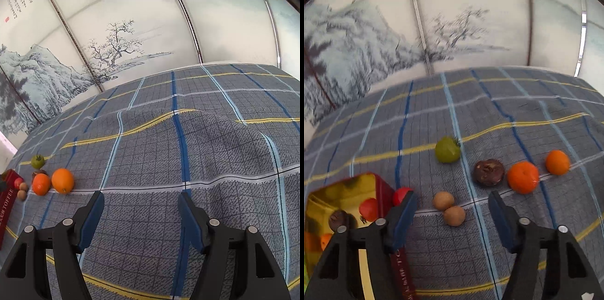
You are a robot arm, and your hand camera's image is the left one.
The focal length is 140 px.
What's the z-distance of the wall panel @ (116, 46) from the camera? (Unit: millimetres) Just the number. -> 488
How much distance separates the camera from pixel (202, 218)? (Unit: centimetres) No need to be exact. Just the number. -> 8
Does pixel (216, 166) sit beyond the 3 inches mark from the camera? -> yes
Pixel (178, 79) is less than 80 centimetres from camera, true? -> yes
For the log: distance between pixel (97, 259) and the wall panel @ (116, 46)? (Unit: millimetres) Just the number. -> 689
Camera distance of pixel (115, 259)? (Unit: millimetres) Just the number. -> 102
